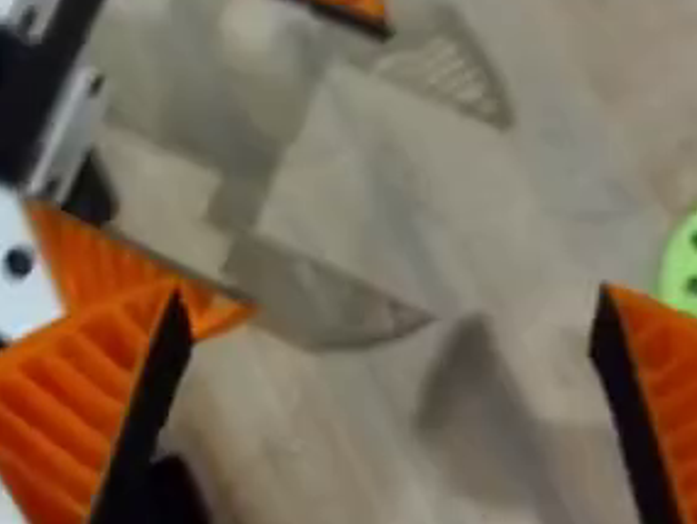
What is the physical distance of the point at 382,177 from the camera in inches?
17.17

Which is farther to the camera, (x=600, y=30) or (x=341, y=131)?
(x=341, y=131)

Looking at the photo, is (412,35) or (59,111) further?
(412,35)

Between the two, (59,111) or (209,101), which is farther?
(209,101)

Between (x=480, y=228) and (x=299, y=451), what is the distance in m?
0.14

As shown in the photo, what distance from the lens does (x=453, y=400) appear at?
1.387 feet

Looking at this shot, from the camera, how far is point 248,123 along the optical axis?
46.2cm

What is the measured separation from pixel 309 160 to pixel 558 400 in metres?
0.17

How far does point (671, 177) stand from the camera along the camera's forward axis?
388 millimetres

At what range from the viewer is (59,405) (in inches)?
5.88

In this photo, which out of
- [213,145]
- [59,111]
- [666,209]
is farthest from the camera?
[213,145]

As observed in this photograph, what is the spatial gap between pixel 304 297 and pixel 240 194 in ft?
0.21

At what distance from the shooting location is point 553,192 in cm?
40.6

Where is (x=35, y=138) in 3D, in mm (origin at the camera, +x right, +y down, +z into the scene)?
(-103, -41, 299)

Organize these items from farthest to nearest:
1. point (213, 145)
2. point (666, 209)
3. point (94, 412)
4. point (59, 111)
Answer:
1. point (213, 145)
2. point (666, 209)
3. point (59, 111)
4. point (94, 412)

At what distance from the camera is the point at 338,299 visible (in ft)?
1.46

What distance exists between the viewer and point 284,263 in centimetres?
45.4

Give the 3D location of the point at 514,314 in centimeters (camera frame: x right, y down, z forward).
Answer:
(7.7, 2.4, 41.2)

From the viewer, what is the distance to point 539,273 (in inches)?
16.09

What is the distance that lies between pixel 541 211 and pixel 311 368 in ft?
0.45

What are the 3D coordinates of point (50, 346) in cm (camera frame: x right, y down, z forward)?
(-5.4, 1.5, 16.4)

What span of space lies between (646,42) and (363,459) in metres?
0.23
